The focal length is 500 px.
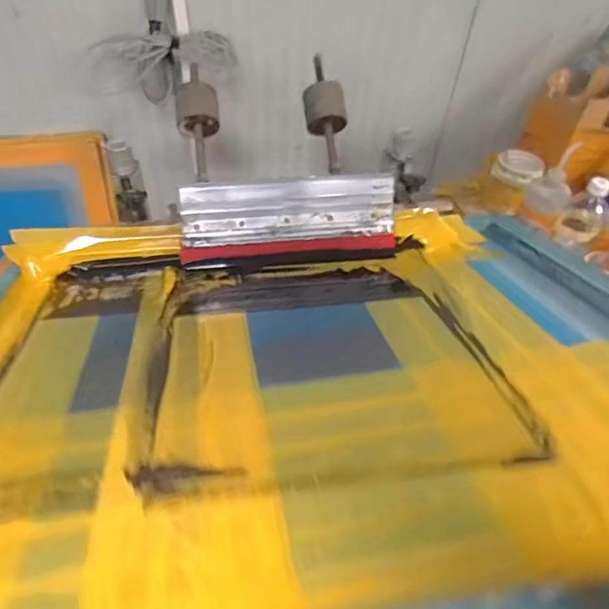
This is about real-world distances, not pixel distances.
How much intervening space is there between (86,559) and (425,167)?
4.099 feet

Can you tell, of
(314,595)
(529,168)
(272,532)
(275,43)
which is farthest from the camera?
(275,43)

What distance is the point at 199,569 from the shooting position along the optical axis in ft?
1.13

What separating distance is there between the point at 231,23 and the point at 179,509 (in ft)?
3.31

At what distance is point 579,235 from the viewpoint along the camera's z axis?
876 mm

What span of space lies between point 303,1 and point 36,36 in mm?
546

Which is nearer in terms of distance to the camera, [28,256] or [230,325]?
[230,325]

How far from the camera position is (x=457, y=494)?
39.4 cm

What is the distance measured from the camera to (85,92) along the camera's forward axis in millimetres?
1070

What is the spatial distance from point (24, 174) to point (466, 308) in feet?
3.49

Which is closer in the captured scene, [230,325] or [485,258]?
[230,325]

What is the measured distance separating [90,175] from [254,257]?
59.2cm

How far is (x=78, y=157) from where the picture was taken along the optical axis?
45.00 inches

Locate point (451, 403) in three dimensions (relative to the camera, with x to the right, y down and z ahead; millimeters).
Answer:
(142, 96, 486)

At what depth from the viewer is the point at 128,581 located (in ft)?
1.10

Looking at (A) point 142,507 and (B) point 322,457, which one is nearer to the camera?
(A) point 142,507

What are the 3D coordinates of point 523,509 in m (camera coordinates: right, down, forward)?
(0.168, 0.157, 0.384)

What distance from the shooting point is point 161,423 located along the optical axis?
47.6 cm

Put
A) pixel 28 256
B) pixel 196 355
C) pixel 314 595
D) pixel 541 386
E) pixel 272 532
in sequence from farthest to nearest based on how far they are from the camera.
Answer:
pixel 28 256 > pixel 196 355 > pixel 541 386 > pixel 272 532 > pixel 314 595

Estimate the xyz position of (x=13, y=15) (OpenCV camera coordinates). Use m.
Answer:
(-0.571, -0.568, 0.988)

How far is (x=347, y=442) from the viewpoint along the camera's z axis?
0.44 meters

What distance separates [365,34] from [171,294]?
77.8cm

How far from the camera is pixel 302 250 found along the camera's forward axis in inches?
32.06
